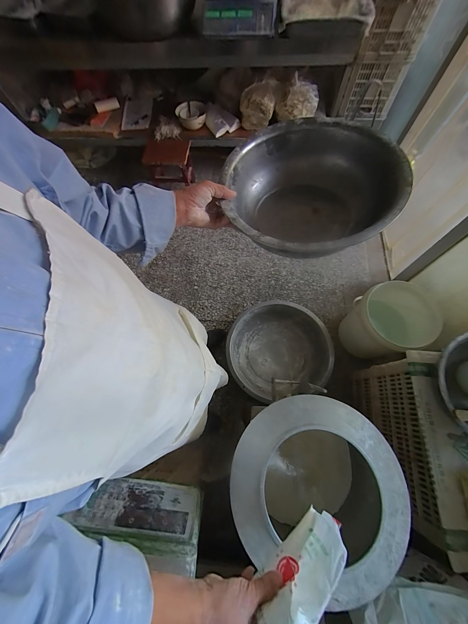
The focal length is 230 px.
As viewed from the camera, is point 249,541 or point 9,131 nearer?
point 9,131

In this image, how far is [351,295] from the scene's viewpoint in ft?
4.61

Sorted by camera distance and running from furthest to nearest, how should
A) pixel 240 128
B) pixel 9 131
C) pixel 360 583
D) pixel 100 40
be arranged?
1. pixel 240 128
2. pixel 100 40
3. pixel 360 583
4. pixel 9 131

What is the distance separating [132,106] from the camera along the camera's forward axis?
148.0cm

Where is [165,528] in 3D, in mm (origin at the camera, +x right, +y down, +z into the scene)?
(-154, 484, 509)

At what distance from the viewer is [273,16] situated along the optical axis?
35.94 inches

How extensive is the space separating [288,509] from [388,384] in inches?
21.46

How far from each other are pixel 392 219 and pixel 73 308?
0.44 metres

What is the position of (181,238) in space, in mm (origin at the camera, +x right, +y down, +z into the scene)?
(-379, -523, 1625)

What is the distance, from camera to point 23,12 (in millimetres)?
1113

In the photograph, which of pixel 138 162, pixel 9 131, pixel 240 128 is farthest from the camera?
pixel 138 162

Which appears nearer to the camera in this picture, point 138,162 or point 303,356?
point 303,356

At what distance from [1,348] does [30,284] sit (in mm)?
45

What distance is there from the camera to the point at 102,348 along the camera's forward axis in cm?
20.3

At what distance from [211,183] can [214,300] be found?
1.06 meters

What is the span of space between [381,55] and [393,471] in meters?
1.79

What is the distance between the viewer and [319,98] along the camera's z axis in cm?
148.3

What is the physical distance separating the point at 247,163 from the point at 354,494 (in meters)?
0.86

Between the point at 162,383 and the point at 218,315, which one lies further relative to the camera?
the point at 218,315

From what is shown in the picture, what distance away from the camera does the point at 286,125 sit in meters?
0.48

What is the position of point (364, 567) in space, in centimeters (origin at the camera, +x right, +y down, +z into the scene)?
(23.8, 46.5, 41.3)

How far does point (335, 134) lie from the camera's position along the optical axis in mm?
482

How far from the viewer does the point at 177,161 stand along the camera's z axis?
5.399ft
